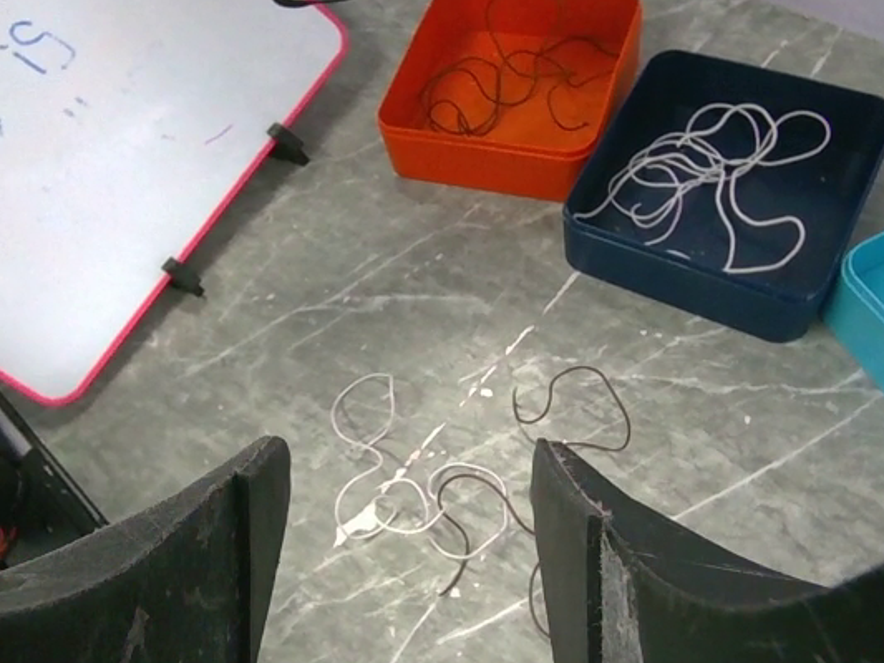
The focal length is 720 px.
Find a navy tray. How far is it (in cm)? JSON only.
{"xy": [813, 188], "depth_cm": 54.2}
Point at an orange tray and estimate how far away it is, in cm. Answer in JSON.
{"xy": [514, 17], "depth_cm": 66.1}
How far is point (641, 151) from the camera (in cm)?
58.1
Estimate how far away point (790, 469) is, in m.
0.46
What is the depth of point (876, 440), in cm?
45.8
